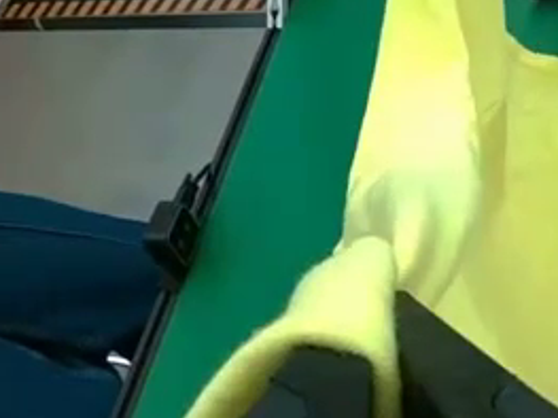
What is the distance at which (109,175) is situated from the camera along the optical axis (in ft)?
6.160

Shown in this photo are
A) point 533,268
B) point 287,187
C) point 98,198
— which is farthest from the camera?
point 98,198

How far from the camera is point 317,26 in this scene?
806 mm

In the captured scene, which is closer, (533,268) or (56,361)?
(533,268)

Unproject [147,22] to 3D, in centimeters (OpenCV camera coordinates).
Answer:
(-42.9, -60.9, 226.7)

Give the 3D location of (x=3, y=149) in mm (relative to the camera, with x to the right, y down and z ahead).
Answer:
(-818, -176, 2060)

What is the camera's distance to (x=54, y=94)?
2157 millimetres

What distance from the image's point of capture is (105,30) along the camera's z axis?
90.38 inches

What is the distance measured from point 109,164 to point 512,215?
1505 millimetres

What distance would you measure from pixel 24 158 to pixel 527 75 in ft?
5.492

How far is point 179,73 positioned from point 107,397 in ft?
4.815

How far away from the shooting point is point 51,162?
6.454 ft

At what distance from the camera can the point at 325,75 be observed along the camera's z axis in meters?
0.752

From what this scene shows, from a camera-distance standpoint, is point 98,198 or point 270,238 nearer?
point 270,238

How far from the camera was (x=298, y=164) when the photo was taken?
681mm

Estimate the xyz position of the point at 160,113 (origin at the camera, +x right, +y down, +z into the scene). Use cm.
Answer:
(-33.8, -27.2, 197.8)

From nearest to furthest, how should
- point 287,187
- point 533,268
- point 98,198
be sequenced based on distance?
point 533,268, point 287,187, point 98,198

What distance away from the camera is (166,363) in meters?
0.581

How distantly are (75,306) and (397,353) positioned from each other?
785 mm

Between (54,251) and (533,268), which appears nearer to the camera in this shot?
(533,268)

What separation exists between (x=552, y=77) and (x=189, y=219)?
36.3 centimetres

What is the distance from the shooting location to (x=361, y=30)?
2.564 feet

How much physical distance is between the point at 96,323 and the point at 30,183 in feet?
4.037
